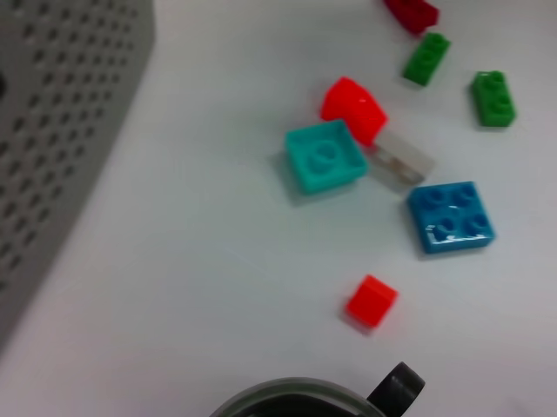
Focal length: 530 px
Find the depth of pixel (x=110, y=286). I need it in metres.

0.231 metres

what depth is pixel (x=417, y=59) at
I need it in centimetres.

29.8 centimetres

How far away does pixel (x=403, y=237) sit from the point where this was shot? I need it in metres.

0.253 metres

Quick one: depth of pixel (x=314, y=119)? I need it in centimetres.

28.6 centimetres

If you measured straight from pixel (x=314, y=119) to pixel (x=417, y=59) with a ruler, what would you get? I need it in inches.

2.7 inches

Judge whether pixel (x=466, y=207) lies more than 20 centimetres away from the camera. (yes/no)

yes

